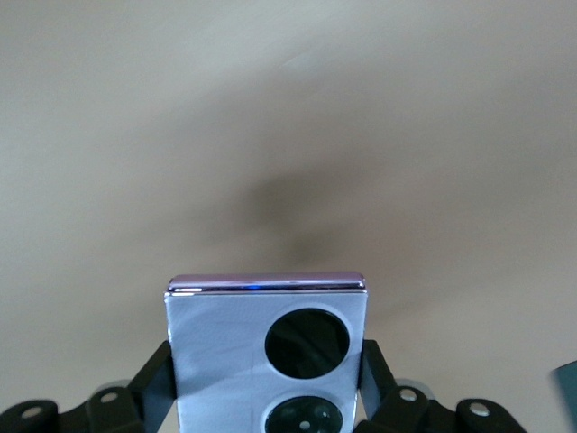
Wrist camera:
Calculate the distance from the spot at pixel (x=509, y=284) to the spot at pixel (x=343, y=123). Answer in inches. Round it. roughly 9 inches
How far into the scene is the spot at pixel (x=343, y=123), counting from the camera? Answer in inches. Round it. roughly 11 inches
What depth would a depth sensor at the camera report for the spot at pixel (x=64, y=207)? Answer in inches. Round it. roughly 12 inches
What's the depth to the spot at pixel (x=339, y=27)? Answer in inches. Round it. roughly 10 inches
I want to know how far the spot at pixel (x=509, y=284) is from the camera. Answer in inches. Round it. roughly 13 inches
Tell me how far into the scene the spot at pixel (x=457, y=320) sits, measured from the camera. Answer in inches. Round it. roughly 14 inches
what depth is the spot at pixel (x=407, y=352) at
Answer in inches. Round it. roughly 15 inches
